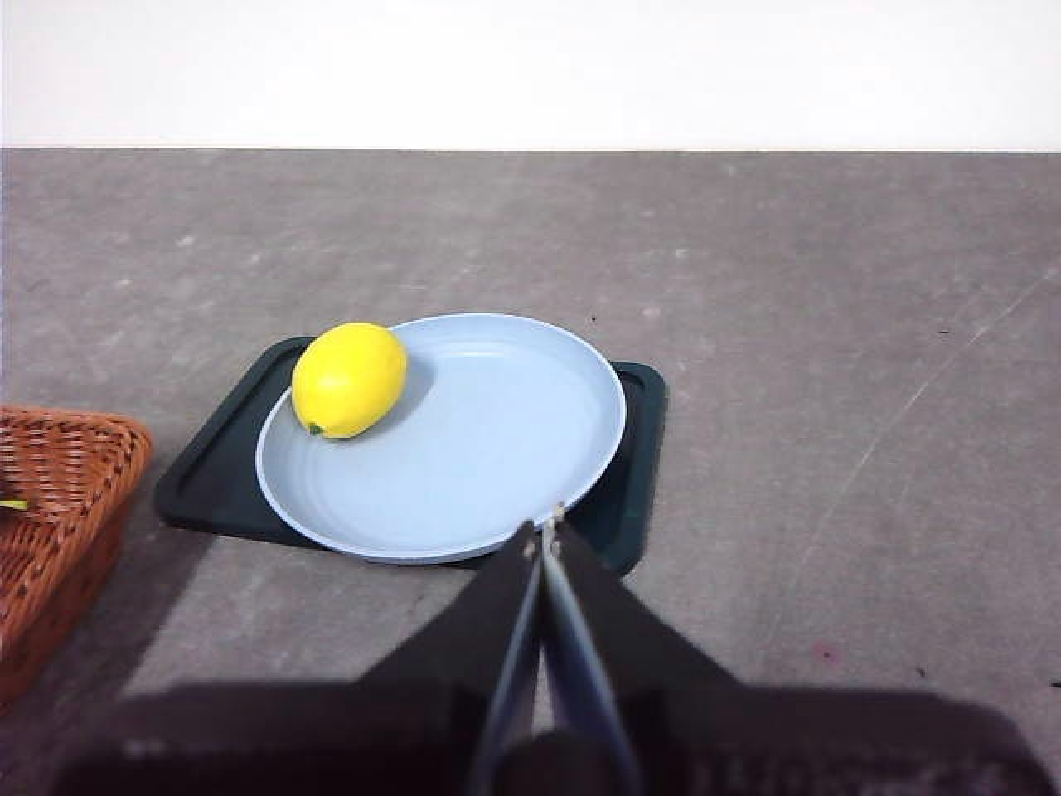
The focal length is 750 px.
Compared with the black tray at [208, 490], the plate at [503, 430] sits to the right in the photo.
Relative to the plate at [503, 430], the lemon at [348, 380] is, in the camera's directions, 82 mm to the left, 28 mm up and 23 mm back.
